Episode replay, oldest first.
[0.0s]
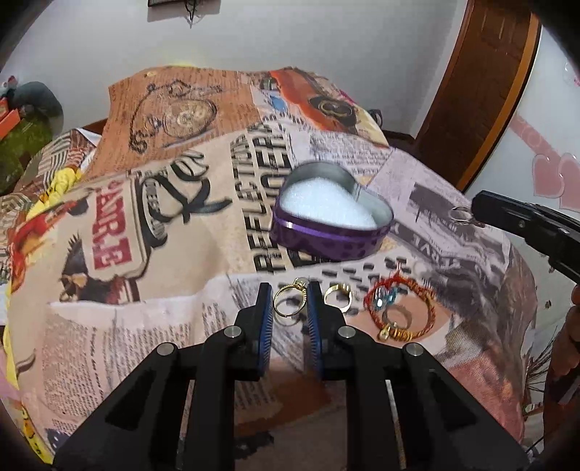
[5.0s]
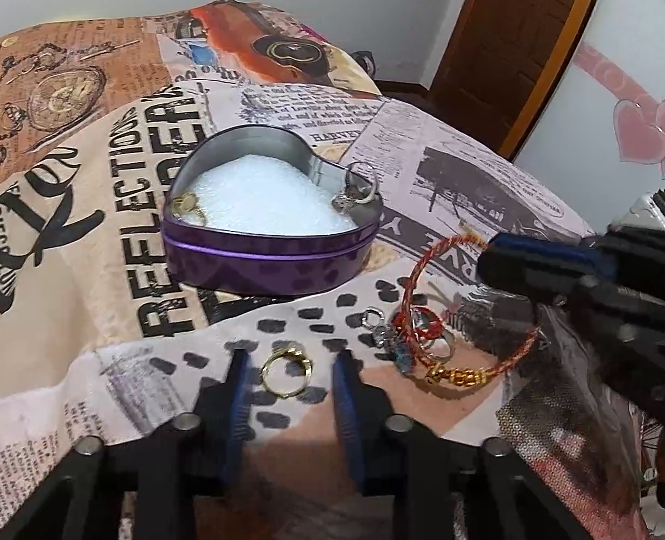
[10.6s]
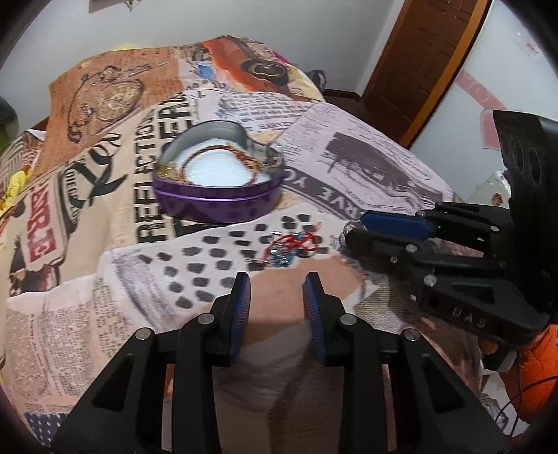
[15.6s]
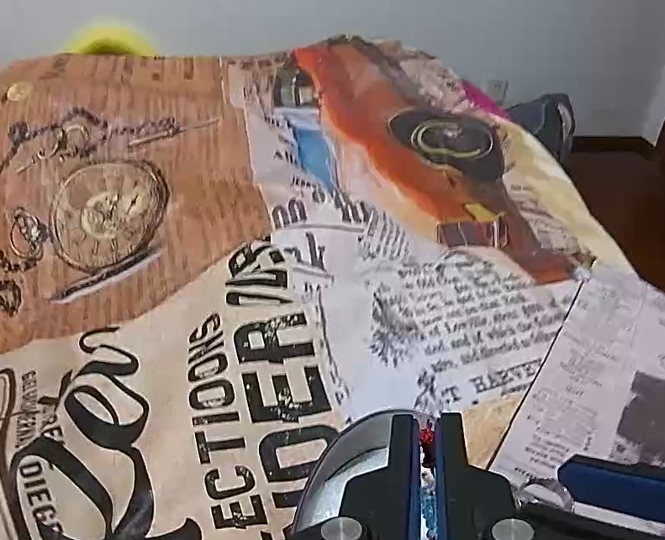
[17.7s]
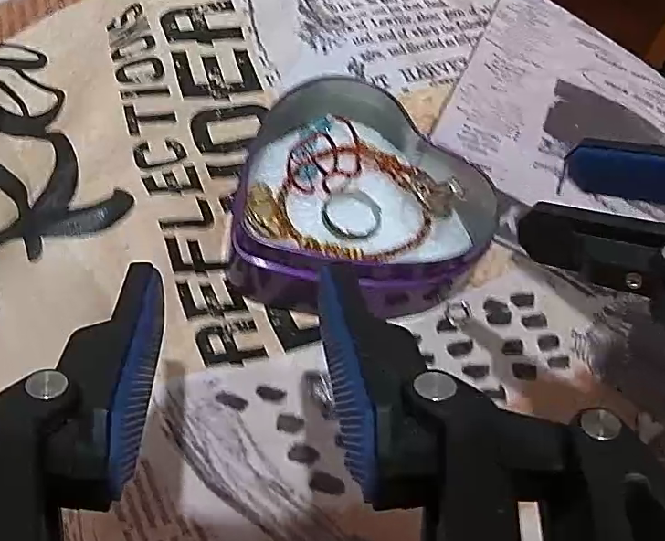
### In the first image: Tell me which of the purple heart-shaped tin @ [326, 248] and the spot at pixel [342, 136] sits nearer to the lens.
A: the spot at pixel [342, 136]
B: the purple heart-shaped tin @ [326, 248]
B

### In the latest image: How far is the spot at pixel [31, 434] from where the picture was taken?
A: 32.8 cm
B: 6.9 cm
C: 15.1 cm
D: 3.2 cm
B

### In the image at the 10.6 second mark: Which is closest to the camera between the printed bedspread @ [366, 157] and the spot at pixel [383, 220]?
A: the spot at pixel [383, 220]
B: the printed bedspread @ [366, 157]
A

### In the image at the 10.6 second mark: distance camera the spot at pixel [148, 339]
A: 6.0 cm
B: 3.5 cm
A

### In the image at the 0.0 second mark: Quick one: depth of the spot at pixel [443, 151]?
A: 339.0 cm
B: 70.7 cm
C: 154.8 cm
C

